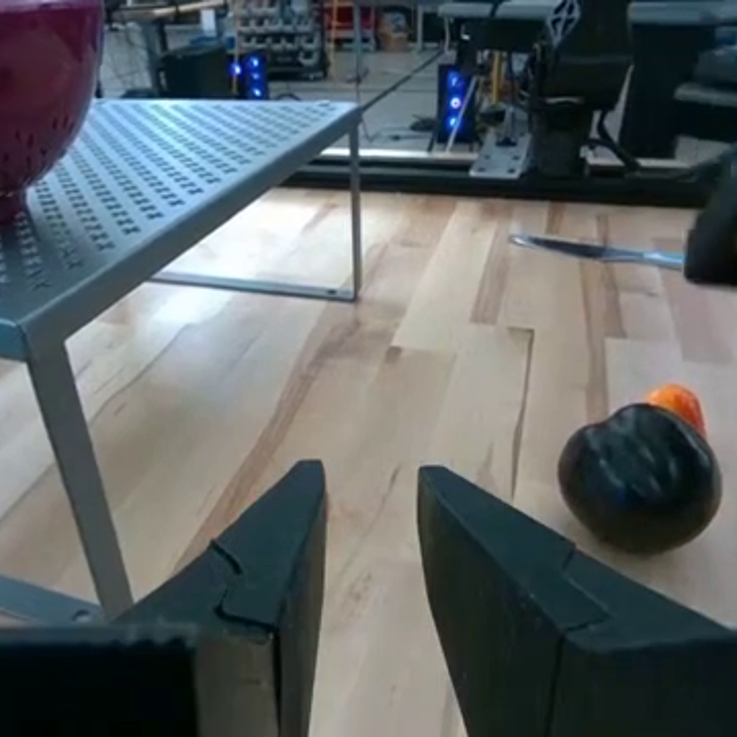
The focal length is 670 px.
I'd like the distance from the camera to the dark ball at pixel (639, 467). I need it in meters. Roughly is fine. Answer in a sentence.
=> From where the picture was taken, the dark ball at pixel (639, 467) is about 0.25m away.
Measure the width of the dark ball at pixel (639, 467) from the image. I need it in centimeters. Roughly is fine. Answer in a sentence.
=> A grasp on the dark ball at pixel (639, 467) requires a jaw opening of about 6cm.
